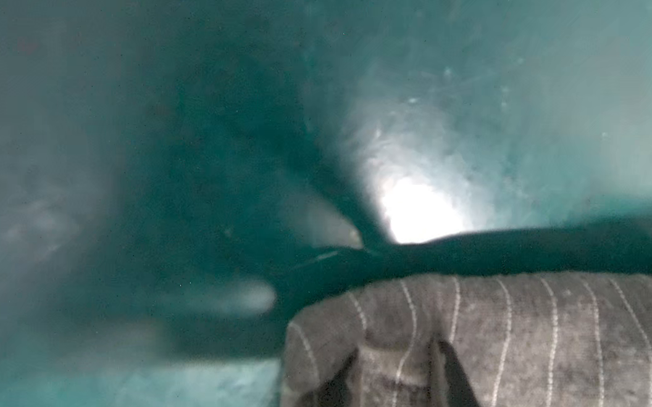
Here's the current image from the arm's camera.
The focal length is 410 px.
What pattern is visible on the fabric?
Thin white stripes

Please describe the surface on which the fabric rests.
The fabric rests on a glossy teal surface that reflects light.

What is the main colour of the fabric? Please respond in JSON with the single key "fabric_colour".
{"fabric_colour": "grey"}

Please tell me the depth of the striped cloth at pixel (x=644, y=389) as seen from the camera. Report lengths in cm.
9.5 cm

